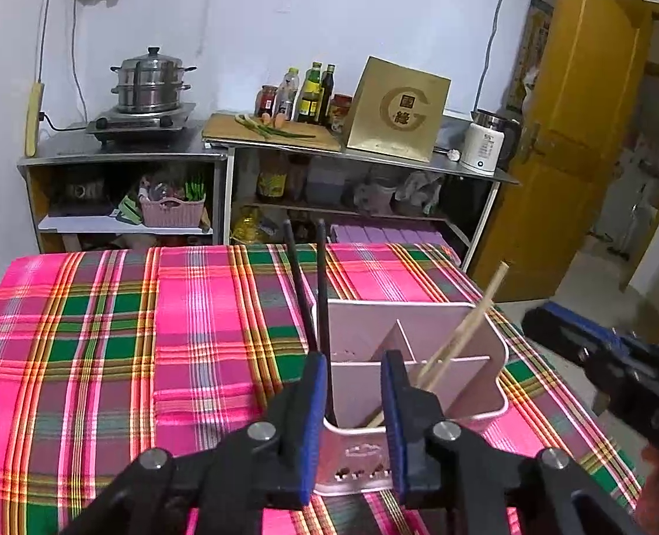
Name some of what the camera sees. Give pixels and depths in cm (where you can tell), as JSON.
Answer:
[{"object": "desk", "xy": [124, 335], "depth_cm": 36.2}, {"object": "pink holder", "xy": [485, 332]}]

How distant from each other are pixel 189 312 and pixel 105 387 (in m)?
0.15

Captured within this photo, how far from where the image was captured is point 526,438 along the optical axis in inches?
12.87

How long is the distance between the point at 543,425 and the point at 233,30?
1528 millimetres

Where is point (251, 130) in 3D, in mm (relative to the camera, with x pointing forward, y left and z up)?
(1069, 253, 433)

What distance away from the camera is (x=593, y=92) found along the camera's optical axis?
3.910 feet

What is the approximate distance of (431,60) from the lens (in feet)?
4.52

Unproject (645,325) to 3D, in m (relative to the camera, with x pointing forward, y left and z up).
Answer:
(1.906, -2.375, -0.444)

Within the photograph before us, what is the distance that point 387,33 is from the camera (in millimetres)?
1277

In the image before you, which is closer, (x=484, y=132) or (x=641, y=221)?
(x=484, y=132)

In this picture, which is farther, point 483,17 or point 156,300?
point 483,17

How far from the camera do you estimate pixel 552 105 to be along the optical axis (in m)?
1.19

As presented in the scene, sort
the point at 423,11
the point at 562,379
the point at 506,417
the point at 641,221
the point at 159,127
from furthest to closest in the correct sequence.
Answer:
the point at 641,221, the point at 423,11, the point at 159,127, the point at 562,379, the point at 506,417

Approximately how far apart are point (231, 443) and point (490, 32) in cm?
187.1

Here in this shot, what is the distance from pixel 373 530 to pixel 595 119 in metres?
1.88

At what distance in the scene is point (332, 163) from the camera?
144.2 cm

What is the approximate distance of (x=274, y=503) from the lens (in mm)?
67

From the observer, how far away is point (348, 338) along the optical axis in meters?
0.28
